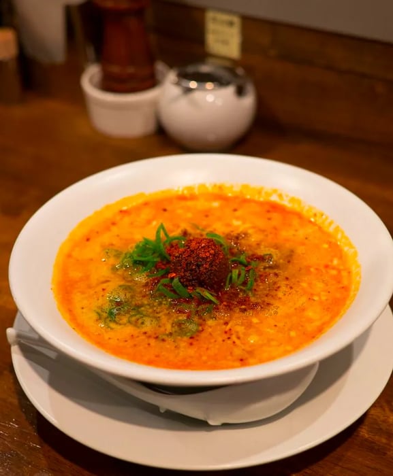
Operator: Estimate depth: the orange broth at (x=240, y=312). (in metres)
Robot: Depth: 0.516 m.
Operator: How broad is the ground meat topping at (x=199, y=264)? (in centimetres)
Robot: About 3.6 cm.
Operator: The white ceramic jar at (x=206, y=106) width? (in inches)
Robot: 3.1 in
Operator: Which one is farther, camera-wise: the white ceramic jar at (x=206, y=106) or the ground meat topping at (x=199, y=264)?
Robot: The white ceramic jar.
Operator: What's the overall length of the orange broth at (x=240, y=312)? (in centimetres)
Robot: Estimated 17.5 cm.
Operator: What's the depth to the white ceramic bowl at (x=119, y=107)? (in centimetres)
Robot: Maybe 79.0 cm.
